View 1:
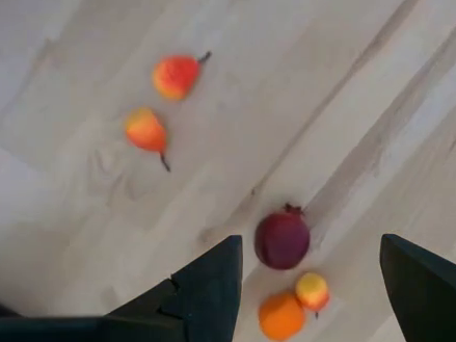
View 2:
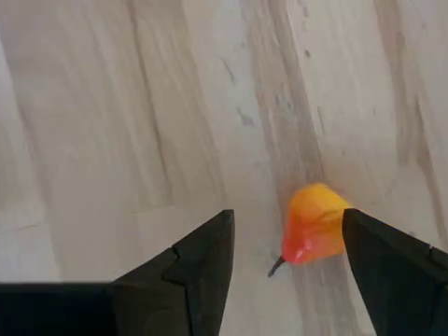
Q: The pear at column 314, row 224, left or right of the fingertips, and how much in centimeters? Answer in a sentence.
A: I'd say 1cm right.
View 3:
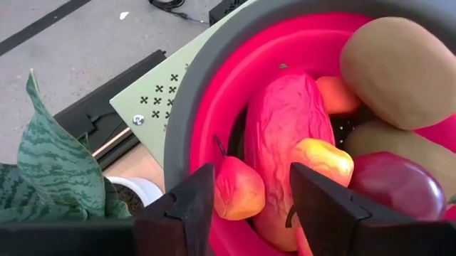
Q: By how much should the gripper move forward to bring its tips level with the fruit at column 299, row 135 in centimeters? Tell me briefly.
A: Around 3cm to go.
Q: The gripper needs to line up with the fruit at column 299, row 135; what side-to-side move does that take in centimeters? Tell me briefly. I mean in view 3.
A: 3cm right, approximately.
